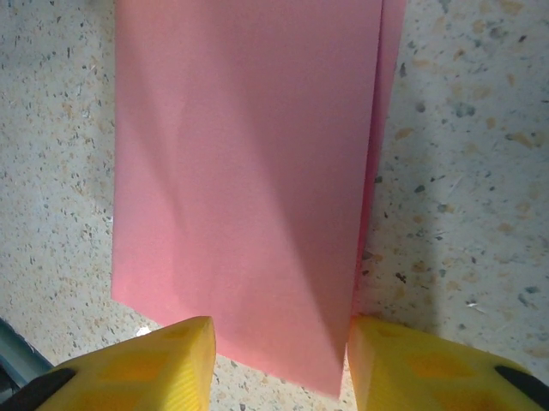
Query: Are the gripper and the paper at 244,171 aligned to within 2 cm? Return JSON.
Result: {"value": false}
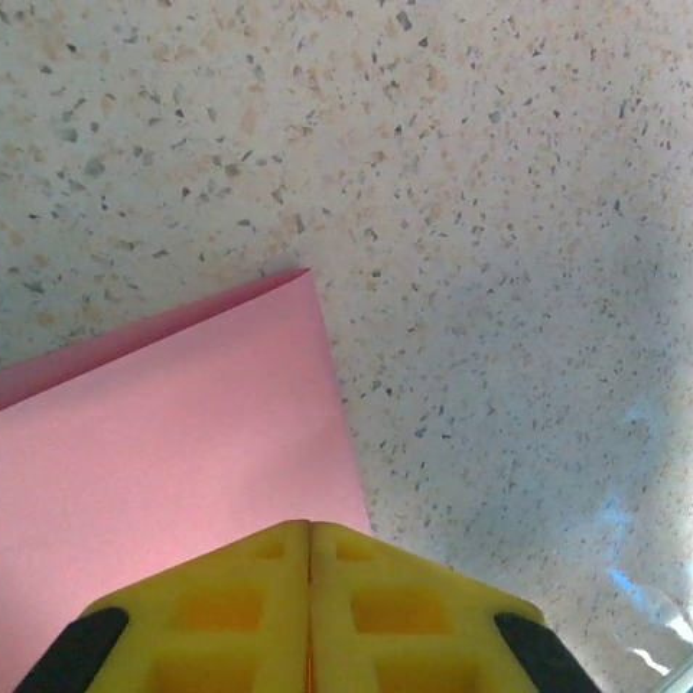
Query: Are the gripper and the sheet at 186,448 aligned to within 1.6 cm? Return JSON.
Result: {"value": false}
